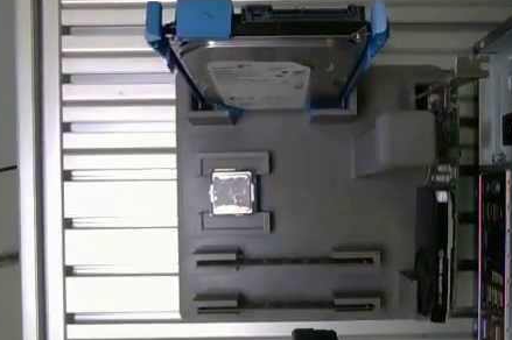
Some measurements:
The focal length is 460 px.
the square silver CPU chip near (231, 188) span across ... 0.033 m
